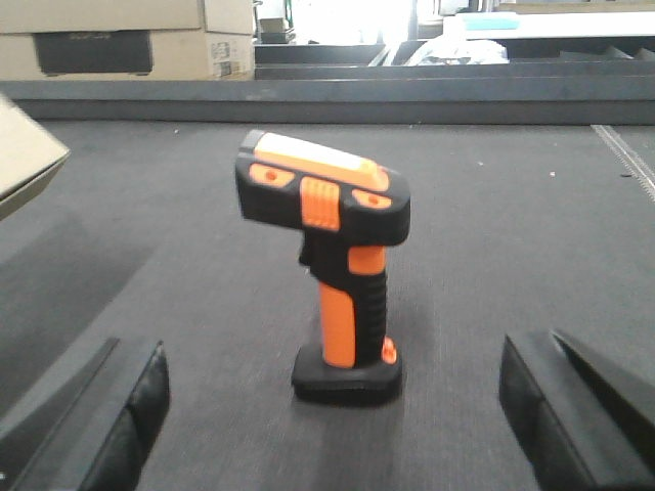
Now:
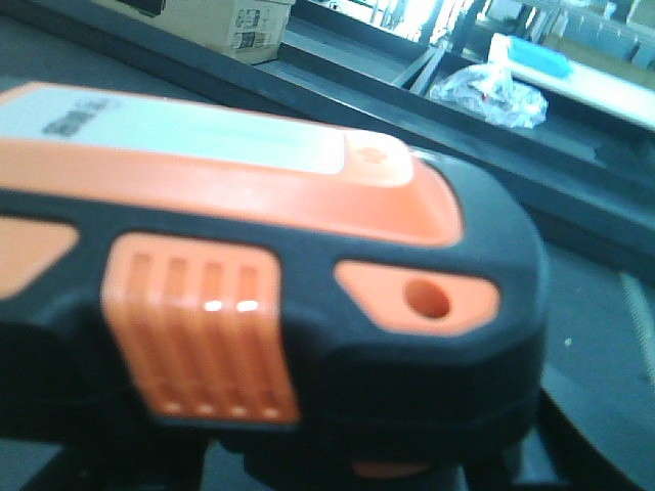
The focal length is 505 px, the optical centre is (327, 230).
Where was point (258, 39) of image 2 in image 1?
[234, 67]
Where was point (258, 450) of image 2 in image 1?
on the gripper
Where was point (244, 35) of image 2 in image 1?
[221, 64]
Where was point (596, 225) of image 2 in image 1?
[554, 94]
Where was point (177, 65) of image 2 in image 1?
[177, 104]
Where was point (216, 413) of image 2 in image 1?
moved
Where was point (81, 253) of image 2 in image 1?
moved
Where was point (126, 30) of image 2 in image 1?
[130, 92]
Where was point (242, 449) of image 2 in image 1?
on the gripper
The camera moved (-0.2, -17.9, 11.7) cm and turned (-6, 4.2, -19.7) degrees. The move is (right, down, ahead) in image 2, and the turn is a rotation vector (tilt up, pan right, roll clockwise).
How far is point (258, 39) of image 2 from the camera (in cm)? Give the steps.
Match in image 1: (234, 67)
Lens distortion: small
Corrected for the turn = (234, 67) rotated by (6, -4.2, 19.7) degrees = (265, -25)
Shift in y = -25 - 39 = -64 px
Pixels from centre = -25 - 230 = -255 px
Depth = (focal length * move down - pixels from centre * move ahead) / shift = (505 * (-17.9) - (-255) * 11.7) / (-64) = (-9039.5 - (-2983.5)) / (-64) = -6056 / (-64) = 94.6 cm
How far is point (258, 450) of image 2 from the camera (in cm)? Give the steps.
Match in image 1: it moves with the camera, so can't triangulate
Depth ≈ 7.2 cm
